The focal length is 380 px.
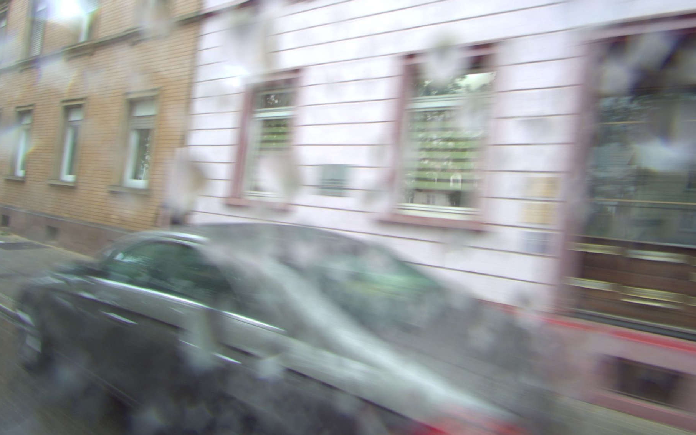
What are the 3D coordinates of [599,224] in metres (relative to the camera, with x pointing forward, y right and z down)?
(5.94, 3.95, 0.10)

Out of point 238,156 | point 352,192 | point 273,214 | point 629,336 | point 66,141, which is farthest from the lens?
point 66,141

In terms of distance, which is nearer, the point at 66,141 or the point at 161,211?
the point at 161,211

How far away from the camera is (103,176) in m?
8.37

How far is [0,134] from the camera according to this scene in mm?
11725

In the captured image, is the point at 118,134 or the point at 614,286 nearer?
the point at 614,286

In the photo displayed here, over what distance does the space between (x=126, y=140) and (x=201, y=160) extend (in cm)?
267

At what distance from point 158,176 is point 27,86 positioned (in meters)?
6.98

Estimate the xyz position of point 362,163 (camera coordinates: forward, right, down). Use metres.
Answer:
(5.03, 0.20, -0.68)

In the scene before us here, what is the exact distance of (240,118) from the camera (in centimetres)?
630

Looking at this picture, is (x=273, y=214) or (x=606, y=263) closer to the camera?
(x=606, y=263)

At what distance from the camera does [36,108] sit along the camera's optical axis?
10.6 metres

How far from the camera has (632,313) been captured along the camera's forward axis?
3613mm

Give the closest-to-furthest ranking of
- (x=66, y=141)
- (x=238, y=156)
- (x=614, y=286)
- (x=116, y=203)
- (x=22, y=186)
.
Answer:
(x=614, y=286) → (x=238, y=156) → (x=116, y=203) → (x=66, y=141) → (x=22, y=186)

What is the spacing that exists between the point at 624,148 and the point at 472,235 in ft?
5.23

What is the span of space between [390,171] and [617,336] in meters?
2.88

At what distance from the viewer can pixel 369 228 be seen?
16.1 ft

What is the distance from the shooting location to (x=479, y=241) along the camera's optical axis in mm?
4197

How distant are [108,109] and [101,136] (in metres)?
0.60

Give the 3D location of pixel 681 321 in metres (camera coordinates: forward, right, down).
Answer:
(3.42, 3.03, 0.91)

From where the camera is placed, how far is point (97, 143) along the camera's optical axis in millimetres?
8612

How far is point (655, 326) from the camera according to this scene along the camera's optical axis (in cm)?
349

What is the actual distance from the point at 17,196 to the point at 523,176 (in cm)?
1300
